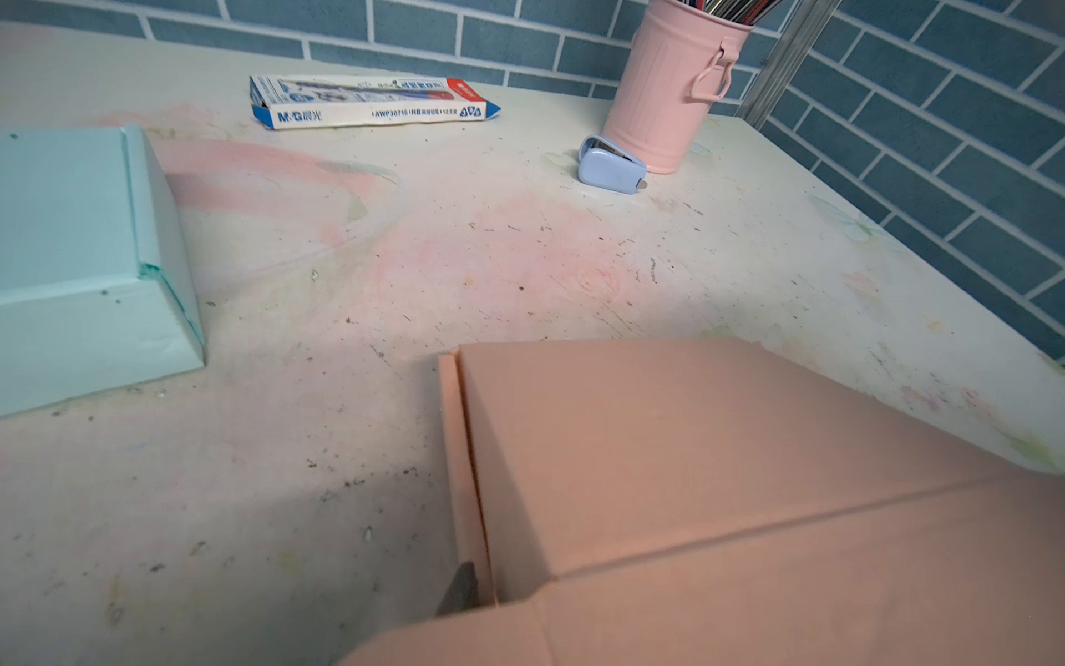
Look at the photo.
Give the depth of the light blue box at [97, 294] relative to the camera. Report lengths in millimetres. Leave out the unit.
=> 127
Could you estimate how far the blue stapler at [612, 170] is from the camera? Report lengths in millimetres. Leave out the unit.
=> 328
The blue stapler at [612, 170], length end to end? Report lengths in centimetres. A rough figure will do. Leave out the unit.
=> 6
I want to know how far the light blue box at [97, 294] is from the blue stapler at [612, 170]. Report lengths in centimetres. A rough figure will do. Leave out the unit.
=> 33
